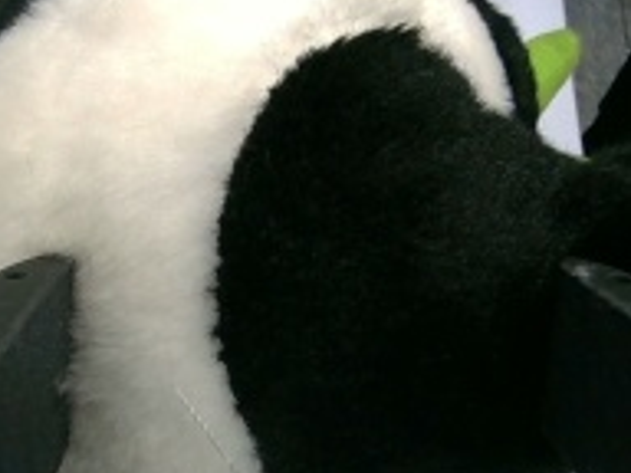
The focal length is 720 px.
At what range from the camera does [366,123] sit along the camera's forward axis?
121mm

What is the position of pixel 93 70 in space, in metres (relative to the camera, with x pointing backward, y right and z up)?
(-0.126, -0.040, 0.030)

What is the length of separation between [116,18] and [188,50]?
0.016 meters

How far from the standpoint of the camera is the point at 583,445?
0.090 m

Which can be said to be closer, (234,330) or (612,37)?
(234,330)

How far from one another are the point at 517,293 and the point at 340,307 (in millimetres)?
31

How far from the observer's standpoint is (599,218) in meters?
0.098

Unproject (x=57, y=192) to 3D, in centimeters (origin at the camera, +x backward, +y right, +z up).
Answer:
(-12.4, -4.6, 0.8)

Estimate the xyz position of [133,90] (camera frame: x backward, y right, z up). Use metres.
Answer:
(-0.124, -0.033, 0.026)

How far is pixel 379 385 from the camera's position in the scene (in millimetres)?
117

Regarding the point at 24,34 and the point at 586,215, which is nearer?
the point at 586,215

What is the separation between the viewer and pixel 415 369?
0.116 meters

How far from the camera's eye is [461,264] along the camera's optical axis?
10.9cm

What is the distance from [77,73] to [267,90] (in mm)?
36

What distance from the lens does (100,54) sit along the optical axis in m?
0.127

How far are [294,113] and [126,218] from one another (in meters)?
0.034

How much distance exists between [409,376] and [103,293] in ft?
0.176

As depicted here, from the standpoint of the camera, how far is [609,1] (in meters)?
1.230

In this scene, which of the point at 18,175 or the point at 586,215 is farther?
the point at 18,175

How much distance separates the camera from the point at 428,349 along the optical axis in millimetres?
113

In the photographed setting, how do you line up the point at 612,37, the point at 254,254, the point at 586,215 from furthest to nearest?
the point at 612,37
the point at 254,254
the point at 586,215

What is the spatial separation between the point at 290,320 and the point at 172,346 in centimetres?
2.1

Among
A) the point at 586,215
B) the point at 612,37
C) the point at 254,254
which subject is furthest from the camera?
the point at 612,37
